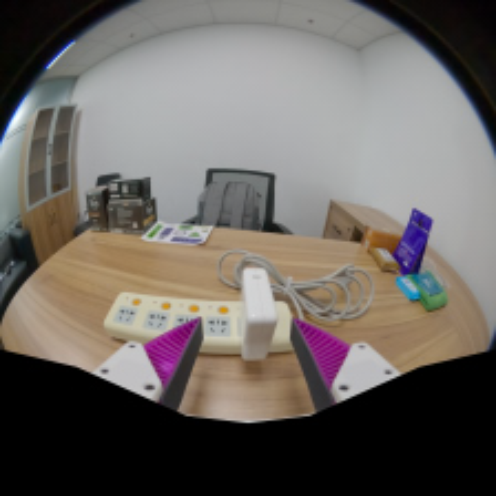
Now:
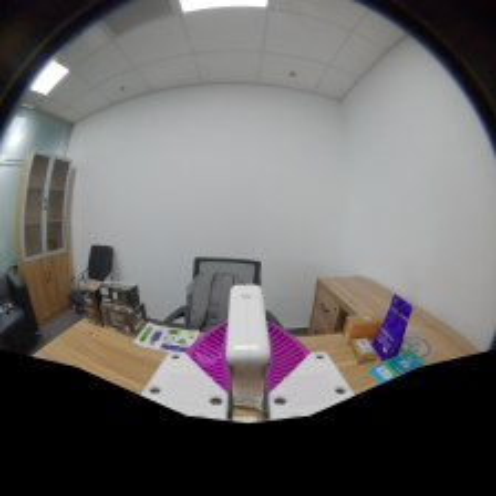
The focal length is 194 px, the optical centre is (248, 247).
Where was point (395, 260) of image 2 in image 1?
[408, 196]
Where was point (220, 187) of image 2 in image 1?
[234, 107]
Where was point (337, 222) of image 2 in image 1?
[352, 152]
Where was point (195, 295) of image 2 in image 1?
[208, 202]
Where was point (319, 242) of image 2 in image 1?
[333, 168]
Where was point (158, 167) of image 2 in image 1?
[169, 92]
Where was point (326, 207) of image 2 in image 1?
[342, 135]
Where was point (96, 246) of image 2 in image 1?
[102, 176]
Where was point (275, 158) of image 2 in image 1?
[292, 84]
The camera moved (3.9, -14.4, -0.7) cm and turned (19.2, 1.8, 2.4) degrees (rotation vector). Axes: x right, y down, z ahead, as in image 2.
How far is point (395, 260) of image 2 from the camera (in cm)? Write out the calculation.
Same point in image 1: (408, 196)
Lens distortion: too large to triangulate
Depth: about 103.1 cm
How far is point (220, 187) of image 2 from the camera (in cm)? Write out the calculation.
Same point in image 1: (234, 107)
Lens distortion: too large to triangulate
Depth: about 157.5 cm
